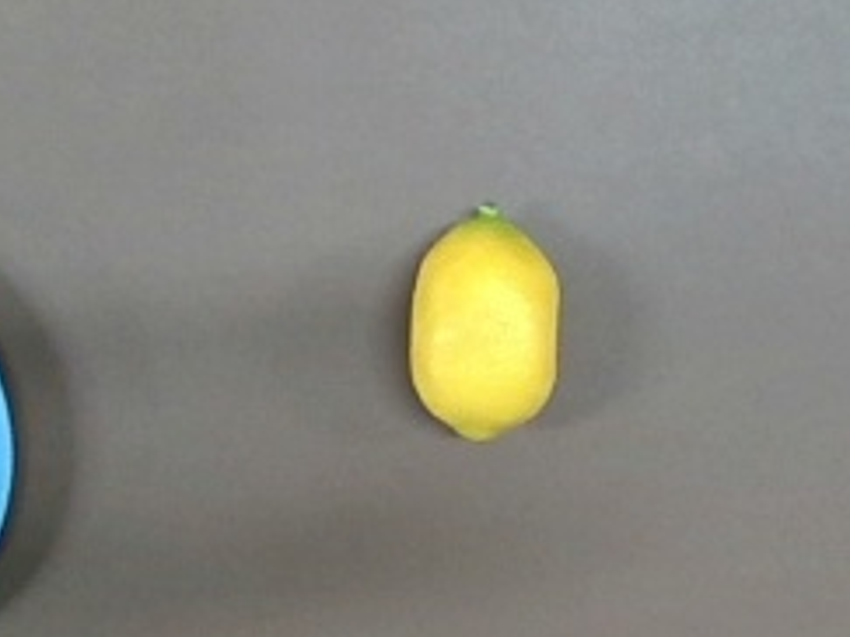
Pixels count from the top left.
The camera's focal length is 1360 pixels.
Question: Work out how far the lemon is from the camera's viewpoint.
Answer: I'd say 50.2cm.

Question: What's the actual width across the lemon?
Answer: My estimate is 5.4cm.

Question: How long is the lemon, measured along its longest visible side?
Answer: It's 9.0cm long.

